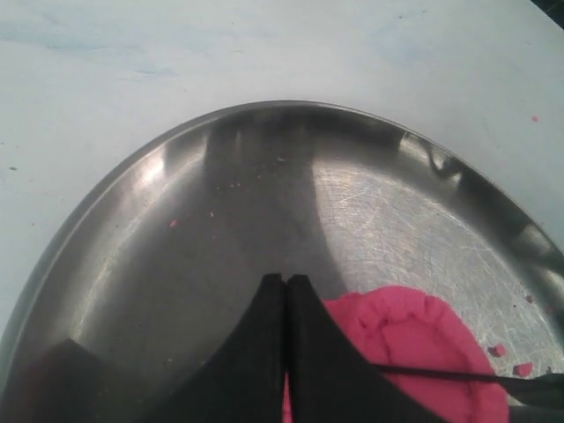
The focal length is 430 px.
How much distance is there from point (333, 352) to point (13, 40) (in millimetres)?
185

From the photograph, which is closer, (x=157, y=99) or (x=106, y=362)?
(x=106, y=362)

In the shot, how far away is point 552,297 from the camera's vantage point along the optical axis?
9.06 inches

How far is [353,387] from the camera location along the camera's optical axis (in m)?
0.068

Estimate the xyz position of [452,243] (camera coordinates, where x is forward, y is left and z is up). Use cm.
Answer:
(22.5, -8.9, -2.7)

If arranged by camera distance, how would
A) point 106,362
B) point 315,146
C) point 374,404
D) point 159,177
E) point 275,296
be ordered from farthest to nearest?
point 315,146 → point 159,177 → point 106,362 → point 275,296 → point 374,404

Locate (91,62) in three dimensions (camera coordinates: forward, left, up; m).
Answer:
(0.195, 0.084, 0.058)

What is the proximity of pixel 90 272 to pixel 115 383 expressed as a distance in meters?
0.033

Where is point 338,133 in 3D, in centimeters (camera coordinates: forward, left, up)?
(22.3, -3.0, 3.0)

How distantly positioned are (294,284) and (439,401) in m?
0.068

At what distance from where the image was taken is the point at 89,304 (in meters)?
0.131

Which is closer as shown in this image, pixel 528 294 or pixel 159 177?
pixel 159 177

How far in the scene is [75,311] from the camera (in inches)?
5.03

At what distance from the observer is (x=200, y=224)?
0.545 feet

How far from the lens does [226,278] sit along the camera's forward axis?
0.161 meters

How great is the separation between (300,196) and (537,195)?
188mm

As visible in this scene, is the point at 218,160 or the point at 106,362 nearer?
the point at 106,362

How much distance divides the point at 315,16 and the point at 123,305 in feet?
0.780

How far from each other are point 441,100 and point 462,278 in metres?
0.146

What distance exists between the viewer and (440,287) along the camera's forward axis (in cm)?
20.5

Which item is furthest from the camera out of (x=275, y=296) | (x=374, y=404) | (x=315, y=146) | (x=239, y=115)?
(x=315, y=146)

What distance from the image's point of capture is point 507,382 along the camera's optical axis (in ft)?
0.632

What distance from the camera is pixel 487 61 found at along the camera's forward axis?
15.01 inches
